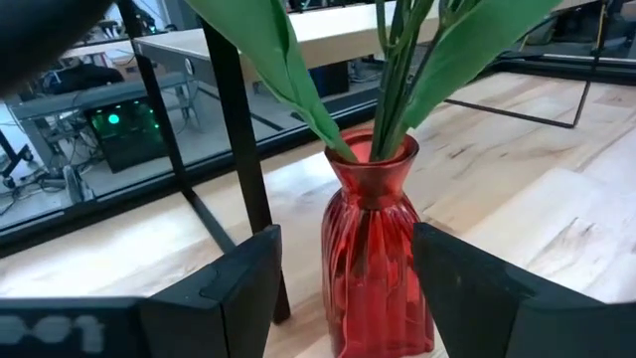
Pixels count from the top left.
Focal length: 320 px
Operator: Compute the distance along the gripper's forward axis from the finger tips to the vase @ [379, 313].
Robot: 2.1 cm.
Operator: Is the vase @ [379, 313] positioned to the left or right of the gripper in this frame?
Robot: Right.
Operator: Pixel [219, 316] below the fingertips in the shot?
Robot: Yes.
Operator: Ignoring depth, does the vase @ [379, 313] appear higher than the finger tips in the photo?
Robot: No.
